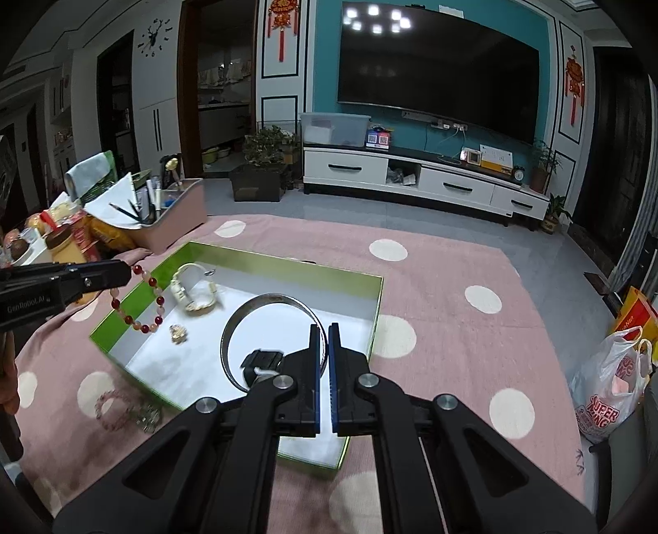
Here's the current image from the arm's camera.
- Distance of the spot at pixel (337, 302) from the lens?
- 31.1 cm or so.
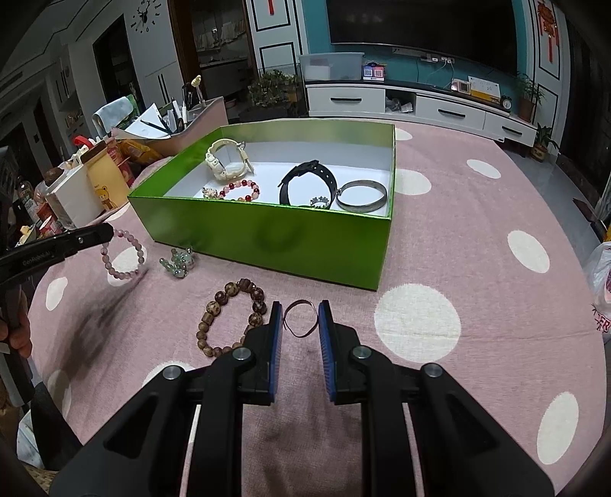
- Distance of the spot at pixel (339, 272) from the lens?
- 17.8 cm or so.
